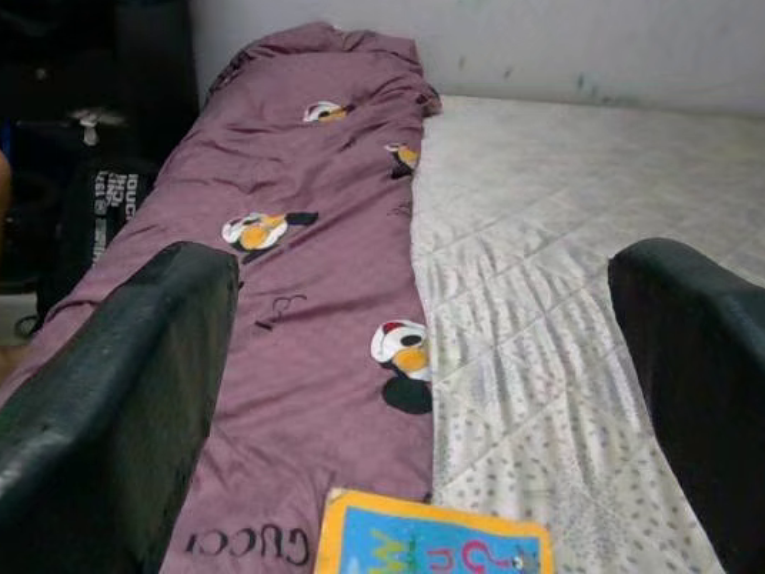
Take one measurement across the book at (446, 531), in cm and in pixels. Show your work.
Real span ~ 17.4 cm
Edge pixels: (321, 531), (547, 531)
Span in the image = 547 - 321 = 226 px
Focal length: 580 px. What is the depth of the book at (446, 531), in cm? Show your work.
Distance from the camera = focal length * real span / span in the image = 580 * 17.4 / 226 = 44.7 cm
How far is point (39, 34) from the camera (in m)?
0.997
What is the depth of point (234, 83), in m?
1.187
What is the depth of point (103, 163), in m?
1.139
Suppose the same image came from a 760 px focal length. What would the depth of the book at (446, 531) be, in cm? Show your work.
Distance from the camera = focal length * real span / span in the image = 760 * 17.4 / 226 = 58.5 cm
